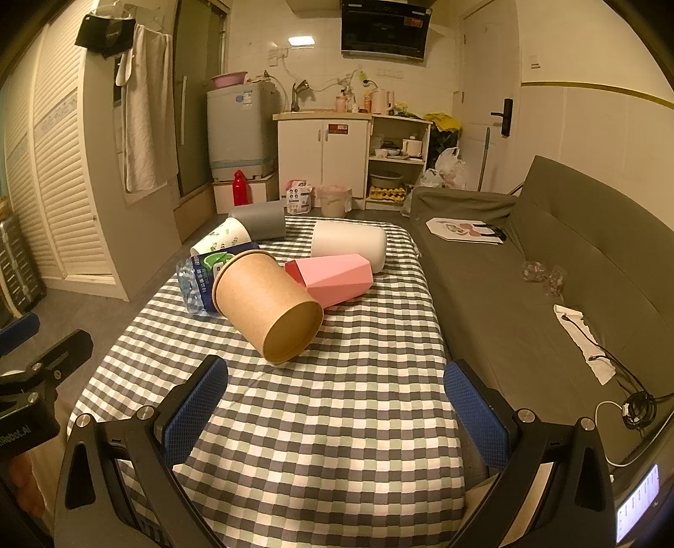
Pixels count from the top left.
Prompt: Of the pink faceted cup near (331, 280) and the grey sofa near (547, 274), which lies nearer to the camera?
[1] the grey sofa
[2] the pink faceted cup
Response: 2

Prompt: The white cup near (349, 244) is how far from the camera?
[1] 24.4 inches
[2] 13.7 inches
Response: 2

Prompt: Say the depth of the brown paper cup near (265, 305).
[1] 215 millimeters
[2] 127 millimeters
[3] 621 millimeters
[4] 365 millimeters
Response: 1

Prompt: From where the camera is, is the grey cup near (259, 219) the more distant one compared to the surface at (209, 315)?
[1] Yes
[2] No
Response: 1

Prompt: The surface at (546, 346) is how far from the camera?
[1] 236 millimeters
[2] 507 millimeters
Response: 2

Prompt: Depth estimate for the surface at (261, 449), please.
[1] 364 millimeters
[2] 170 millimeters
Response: 2

